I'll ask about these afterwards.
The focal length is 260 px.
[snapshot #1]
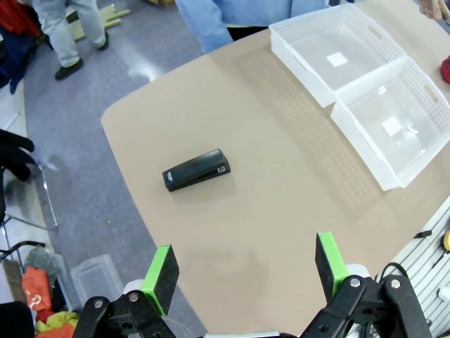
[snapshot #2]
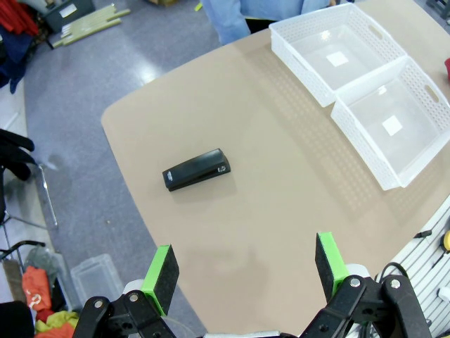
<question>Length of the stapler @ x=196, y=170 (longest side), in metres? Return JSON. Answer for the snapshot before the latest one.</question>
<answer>{"value_m": 0.115}</answer>
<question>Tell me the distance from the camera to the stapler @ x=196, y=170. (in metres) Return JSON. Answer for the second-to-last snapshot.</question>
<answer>{"value_m": 0.431}</answer>
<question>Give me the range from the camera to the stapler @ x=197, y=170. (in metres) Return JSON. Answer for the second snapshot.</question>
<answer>{"value_m": 0.430}</answer>
